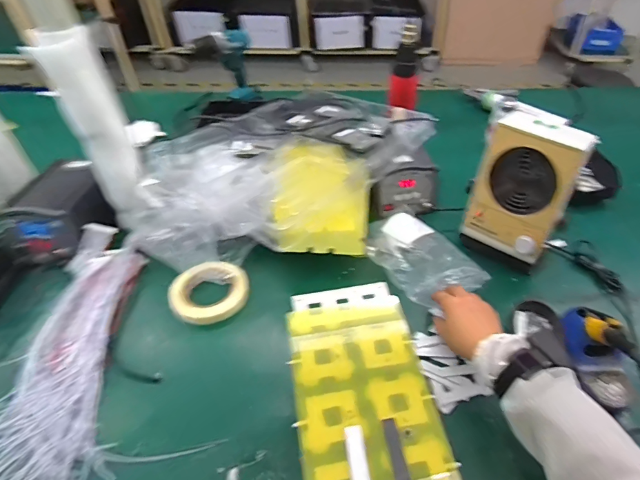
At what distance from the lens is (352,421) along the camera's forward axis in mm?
406

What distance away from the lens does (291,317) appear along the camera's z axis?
1.651 feet

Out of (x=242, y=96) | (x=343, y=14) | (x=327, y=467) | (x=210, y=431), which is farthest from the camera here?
(x=343, y=14)

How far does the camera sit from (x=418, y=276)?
626 mm

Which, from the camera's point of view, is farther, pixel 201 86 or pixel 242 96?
pixel 201 86

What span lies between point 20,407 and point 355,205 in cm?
53.3

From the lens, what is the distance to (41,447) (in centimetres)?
53.1

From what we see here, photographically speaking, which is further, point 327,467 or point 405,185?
point 405,185

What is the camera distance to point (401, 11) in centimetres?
237.4

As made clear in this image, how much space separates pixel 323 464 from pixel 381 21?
102.16 inches

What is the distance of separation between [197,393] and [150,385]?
64 millimetres

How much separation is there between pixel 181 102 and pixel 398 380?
106.7 centimetres

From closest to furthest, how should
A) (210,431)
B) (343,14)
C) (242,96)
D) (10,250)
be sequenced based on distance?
(210,431)
(10,250)
(242,96)
(343,14)

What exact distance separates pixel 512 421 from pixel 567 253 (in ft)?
1.322

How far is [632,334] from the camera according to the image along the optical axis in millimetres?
617

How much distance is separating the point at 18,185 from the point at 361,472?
2.459 ft

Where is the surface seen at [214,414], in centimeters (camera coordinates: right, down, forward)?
(-13.8, 23.4, 57.4)

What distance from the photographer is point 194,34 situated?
8.584 feet

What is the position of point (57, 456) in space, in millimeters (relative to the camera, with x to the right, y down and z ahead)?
(-304, 255, 524)

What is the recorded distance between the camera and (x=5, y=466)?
52.1 cm

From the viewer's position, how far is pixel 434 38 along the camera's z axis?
257.7 cm

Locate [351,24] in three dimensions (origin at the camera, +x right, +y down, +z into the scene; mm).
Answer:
(202, -1303, 2494)

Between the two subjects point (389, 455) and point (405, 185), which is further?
point (405, 185)
